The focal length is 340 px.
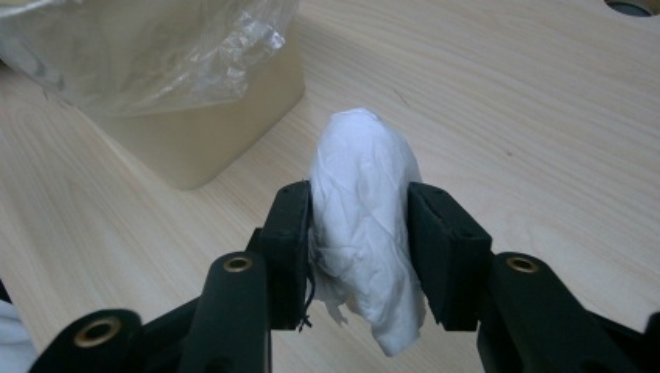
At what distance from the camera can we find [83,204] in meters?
0.251

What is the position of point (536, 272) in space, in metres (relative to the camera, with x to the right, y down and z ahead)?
(0.040, 0.017, 0.065)

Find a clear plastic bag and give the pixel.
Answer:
(148, 47)

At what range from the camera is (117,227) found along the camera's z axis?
9.38 inches

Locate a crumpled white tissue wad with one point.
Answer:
(363, 226)

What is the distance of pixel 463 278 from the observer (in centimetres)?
7.2

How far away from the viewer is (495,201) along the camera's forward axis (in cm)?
22.0

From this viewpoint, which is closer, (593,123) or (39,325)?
(39,325)

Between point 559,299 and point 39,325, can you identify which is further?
point 39,325

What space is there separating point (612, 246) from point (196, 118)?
259 millimetres

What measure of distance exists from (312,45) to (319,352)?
0.844ft

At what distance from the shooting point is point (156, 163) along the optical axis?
0.220 meters

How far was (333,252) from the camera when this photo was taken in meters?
0.088

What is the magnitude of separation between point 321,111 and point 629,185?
0.216 metres

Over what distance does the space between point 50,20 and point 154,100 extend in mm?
50

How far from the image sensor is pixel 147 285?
0.705 feet

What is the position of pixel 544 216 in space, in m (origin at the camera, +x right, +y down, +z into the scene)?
(0.135, 0.019, 0.211)

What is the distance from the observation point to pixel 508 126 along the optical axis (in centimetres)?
24.8

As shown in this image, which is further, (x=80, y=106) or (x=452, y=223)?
(x=80, y=106)
